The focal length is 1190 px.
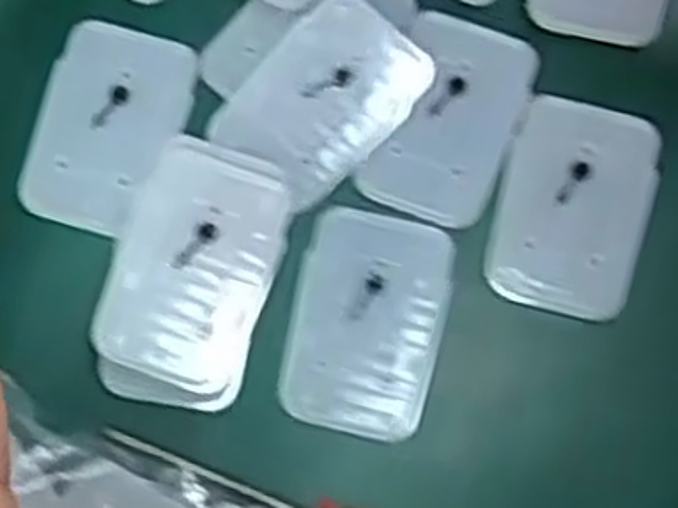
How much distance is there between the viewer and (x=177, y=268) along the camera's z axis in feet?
1.194

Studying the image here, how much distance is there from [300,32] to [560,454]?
209 mm

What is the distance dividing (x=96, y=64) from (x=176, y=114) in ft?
0.105

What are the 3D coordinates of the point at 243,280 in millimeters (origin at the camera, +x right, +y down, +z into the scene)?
(-30, 8, 367)

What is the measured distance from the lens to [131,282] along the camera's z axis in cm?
36.1

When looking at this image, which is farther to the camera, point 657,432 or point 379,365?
point 657,432

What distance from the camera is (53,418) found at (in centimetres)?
37.5

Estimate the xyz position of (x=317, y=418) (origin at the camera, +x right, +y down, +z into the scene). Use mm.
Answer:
(-7, 51, 372)

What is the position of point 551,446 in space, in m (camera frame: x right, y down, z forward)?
(0.086, 0.078, 0.491)

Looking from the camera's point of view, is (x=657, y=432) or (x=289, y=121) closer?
(x=289, y=121)

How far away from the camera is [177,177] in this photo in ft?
1.221

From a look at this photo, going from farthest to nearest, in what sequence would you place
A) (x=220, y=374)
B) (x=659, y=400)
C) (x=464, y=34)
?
1. (x=659, y=400)
2. (x=464, y=34)
3. (x=220, y=374)

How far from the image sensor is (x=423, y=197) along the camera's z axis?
1.283ft

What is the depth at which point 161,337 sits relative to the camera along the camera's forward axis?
360mm

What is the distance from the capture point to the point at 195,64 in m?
0.401

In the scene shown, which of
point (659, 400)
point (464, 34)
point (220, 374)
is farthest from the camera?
point (659, 400)

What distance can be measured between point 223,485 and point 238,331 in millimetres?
47

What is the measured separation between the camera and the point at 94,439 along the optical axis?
0.357 metres

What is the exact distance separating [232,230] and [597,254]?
4.60 inches

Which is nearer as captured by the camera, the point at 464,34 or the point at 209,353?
the point at 209,353

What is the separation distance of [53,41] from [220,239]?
0.309ft

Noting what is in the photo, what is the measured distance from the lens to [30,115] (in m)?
0.391
